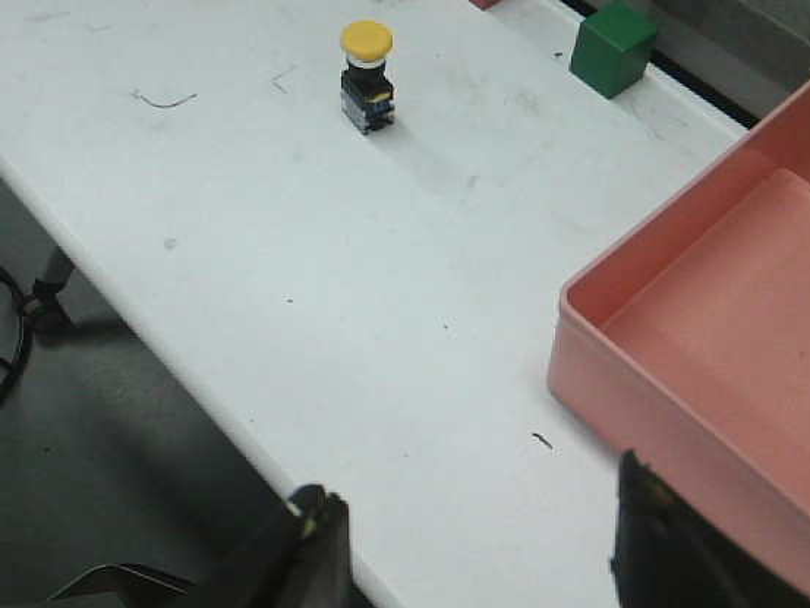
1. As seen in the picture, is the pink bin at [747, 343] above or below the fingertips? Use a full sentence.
In the picture, the pink bin at [747, 343] is above the fingertips.
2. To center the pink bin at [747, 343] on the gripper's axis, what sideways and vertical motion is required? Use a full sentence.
The sideways and vertical offset from the gripper's axis to the pink bin at [747, 343] is 19 centimeters right and 11 centimeters down.
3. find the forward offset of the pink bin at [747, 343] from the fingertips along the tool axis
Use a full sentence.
For the fingertips to be even with the pink bin at [747, 343], the arm must advance 37 centimeters.
